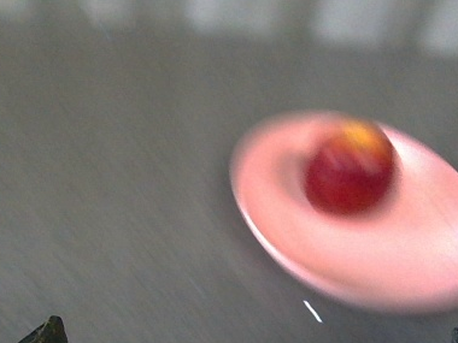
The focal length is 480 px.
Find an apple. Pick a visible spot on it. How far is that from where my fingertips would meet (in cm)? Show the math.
Where the fingertips would meet: at (255, 338), depth ≈ 10.2 cm
Apple: at (351, 169), depth ≈ 37.4 cm
Ahead = object depth − fingertip depth = 37.4 − 10.2 = 27.2 cm
Right of the fingertips ≈ 9.9 cm
Down from the fingertips ≈ -7.4 cm
Distance = √(ahead² + right² + down²) = √(27.2² + 9.9² + (-7.4)²) = 29.9 cm
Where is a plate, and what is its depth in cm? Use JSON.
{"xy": [421, 253], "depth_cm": 40.0}
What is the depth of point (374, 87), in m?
0.605
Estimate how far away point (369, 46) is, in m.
0.695
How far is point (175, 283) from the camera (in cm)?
34.9
